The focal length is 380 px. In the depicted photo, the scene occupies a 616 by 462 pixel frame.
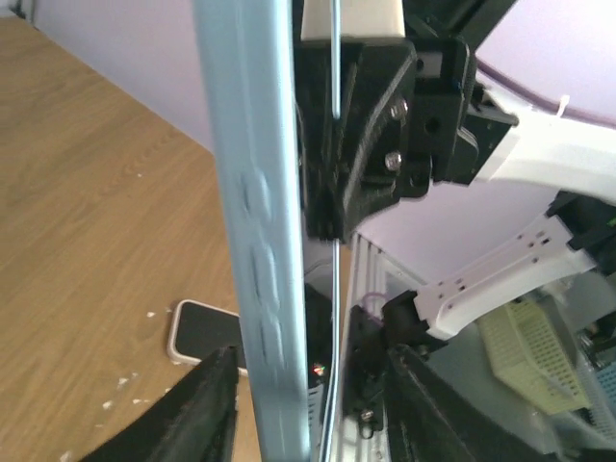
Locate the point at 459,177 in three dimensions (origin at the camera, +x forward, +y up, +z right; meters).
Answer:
(0.263, 0.040, 0.107)

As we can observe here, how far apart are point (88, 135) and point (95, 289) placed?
252 mm

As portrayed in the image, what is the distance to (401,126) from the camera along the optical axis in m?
0.150

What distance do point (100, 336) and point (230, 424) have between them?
0.349 meters

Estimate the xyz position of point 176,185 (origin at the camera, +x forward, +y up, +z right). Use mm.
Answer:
(583, 77, -201)

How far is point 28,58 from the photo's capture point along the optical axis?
1.828 ft

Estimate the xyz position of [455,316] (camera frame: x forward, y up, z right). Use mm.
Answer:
(469, -101, 186)

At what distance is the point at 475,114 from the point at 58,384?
0.407 metres

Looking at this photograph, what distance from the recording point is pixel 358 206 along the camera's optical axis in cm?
12.9

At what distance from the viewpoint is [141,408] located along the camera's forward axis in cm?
36.6

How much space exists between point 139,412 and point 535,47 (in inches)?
28.16

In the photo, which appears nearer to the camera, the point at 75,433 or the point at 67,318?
the point at 75,433

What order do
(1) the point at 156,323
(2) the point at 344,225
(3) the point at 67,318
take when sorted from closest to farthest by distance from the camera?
(2) the point at 344,225 → (3) the point at 67,318 → (1) the point at 156,323

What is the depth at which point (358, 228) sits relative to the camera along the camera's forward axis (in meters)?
0.828

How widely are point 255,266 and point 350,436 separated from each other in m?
0.511

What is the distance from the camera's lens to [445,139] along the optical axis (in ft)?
0.560

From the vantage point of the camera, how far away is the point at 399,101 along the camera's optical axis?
0.140m

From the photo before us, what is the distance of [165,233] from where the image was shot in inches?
20.19

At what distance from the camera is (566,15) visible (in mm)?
538

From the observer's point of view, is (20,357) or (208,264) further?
(208,264)

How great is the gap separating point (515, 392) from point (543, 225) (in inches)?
22.09

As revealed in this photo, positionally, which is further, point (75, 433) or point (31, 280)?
point (31, 280)

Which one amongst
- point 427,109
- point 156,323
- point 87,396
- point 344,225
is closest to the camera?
point 344,225
